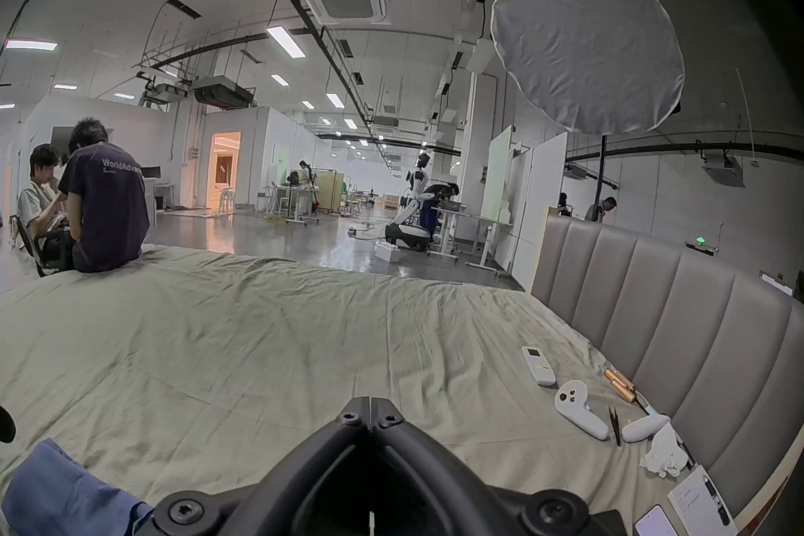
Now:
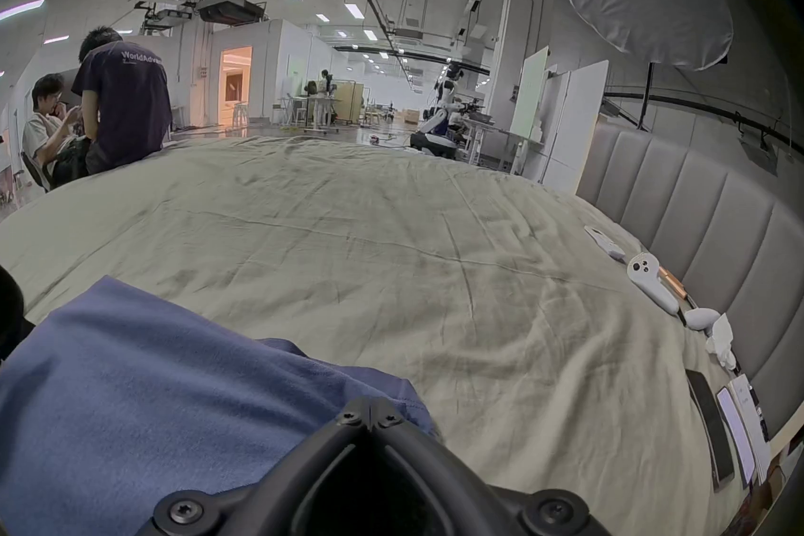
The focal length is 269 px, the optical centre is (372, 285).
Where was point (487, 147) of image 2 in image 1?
[461, 230]
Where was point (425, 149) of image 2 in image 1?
[399, 241]
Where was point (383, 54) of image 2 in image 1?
[362, 141]
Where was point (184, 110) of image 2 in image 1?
[174, 189]
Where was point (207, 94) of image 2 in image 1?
[197, 175]
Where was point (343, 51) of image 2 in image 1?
[326, 139]
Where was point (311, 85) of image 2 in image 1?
[294, 175]
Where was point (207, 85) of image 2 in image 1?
[198, 166]
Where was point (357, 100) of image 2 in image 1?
[338, 188]
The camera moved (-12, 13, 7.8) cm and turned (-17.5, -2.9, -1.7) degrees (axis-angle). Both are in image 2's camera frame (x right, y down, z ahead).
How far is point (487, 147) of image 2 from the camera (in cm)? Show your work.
Same point in image 1: (461, 230)
Lens distortion: too large to triangulate
Estimated depth ≈ 451.8 cm
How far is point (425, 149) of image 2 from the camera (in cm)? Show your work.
Same point in image 1: (399, 241)
Lens distortion: too large to triangulate
Estimated depth ≈ 360.8 cm
